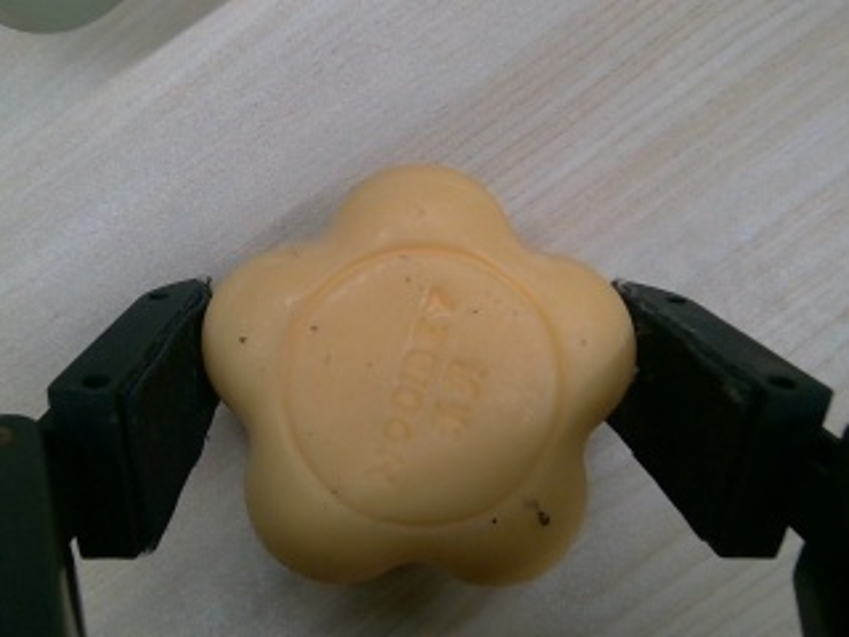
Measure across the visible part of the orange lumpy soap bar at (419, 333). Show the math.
Actual span ≈ 5.4 cm
Edge pixels: (419, 168), (419, 561)
Apparent span = 561 − 168 = 393 px
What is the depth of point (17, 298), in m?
0.11
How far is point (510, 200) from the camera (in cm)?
11.6
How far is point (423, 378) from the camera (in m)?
0.07
